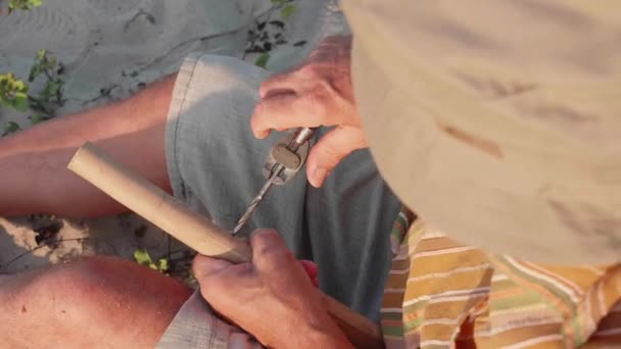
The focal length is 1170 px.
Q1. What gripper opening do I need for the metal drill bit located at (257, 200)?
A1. Maybe 0.6 cm.

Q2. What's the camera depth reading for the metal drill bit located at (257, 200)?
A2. About 110.4 cm.

